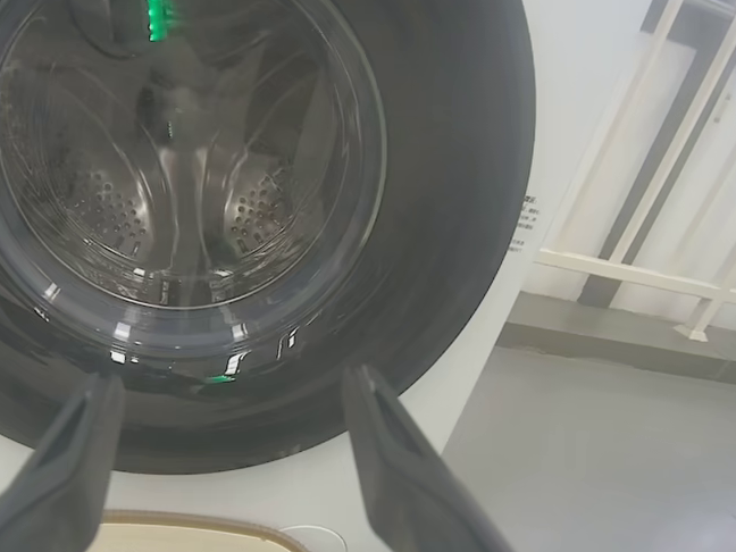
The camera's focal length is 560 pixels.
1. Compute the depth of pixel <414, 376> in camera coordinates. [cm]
47.3 centimetres
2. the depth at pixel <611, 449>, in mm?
1259 millimetres
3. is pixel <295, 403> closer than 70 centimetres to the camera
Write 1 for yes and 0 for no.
1
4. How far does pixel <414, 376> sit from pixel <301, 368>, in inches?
3.6 inches
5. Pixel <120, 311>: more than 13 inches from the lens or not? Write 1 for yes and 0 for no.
1
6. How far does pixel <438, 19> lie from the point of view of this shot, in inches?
14.9 inches
